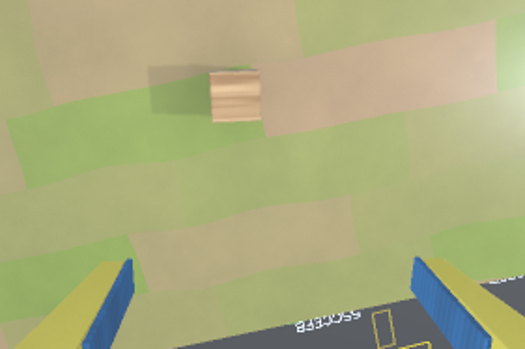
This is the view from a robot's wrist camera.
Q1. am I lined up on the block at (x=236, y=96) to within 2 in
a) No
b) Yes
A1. b

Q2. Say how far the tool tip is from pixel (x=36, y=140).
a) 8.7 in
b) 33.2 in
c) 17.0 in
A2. a

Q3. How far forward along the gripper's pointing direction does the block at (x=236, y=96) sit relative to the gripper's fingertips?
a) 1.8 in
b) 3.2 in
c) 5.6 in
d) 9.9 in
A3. c

